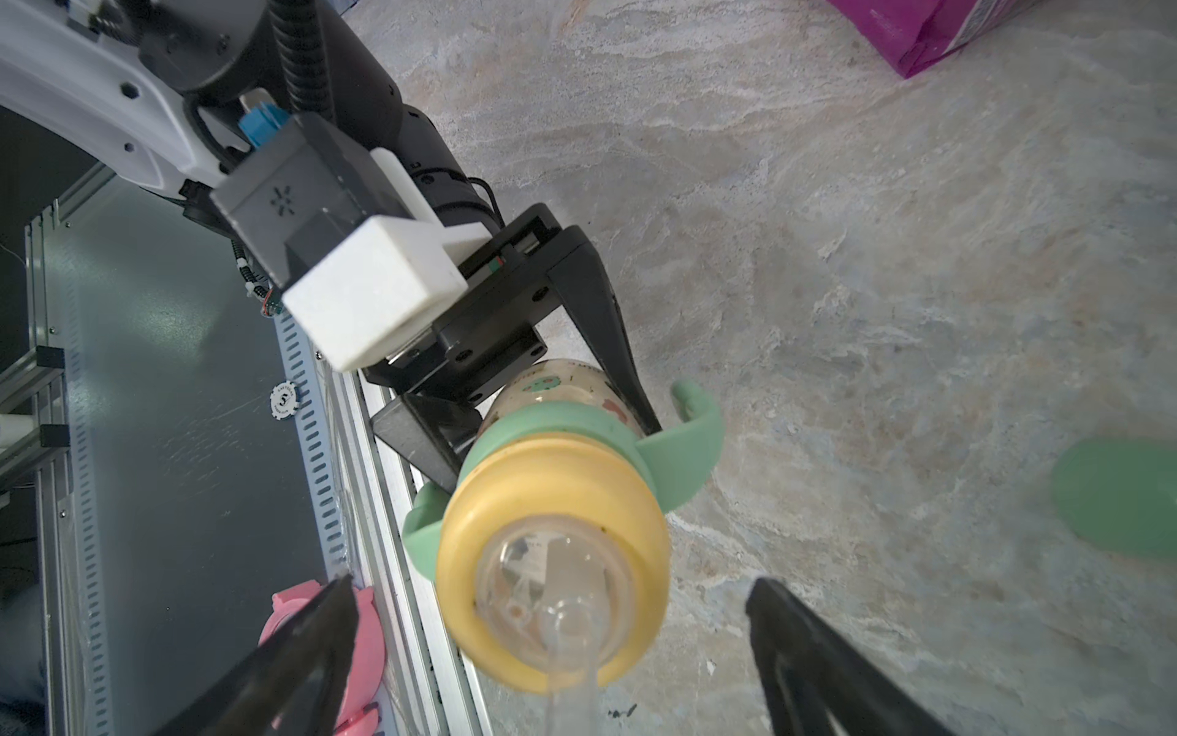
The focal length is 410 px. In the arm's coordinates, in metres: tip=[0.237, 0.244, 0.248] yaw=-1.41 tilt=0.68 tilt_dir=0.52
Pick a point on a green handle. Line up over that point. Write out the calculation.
Green handle: at (680, 453)
Going straight down, the gripper lands at: (565, 603)
Error right in the picture ~ 0.026 m
Error up in the picture ~ 0.031 m
Picture right, in the arm's axes = (cos(yaw), sin(yaw)) = (cos(-1.41), sin(-1.41)) = (0.160, -0.987)
Picture up, in the arm's axes = (-sin(yaw), cos(yaw)) = (0.987, 0.160)
Move = error right * picture right + error up * picture up = 0.026 * (0.160, -0.987) + 0.031 * (0.987, 0.160) = (0.035, -0.021) m
Target = tip + move = (0.237, 0.244) + (0.035, -0.021) = (0.272, 0.223) m
Length of the move = sqrt(0.035**2 + (-0.021)**2) = 0.041 m
Lined up to begin with (within 0.02 m)? 0.041 >= 0.02, so no
